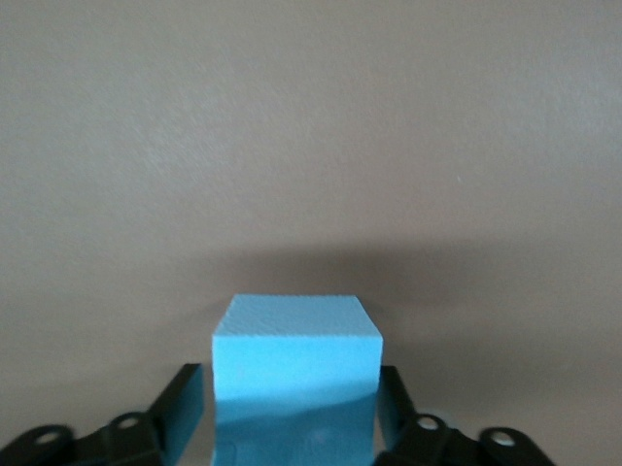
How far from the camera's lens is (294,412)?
0.134m

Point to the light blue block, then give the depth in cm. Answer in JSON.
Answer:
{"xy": [294, 379], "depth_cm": 13.3}

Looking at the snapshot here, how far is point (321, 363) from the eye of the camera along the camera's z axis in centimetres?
13.3

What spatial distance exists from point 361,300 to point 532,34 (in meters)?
0.149

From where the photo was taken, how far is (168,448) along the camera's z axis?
119 mm

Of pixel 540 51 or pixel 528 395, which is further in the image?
pixel 528 395

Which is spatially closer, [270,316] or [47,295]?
[270,316]

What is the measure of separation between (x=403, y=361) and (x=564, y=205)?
0.112 meters

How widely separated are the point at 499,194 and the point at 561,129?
0.043 m

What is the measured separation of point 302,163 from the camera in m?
0.175

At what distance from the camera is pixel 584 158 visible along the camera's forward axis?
18.4 cm

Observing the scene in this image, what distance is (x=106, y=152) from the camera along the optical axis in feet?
0.546

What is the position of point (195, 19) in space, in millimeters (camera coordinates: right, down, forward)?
(-52, -96, 164)

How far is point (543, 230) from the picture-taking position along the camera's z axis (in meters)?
0.187

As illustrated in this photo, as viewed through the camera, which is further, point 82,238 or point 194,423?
point 82,238

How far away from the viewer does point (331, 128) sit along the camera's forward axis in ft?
0.569

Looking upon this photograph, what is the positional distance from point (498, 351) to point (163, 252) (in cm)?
17.3

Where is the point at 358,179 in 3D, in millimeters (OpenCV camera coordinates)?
(21, -27, 177)
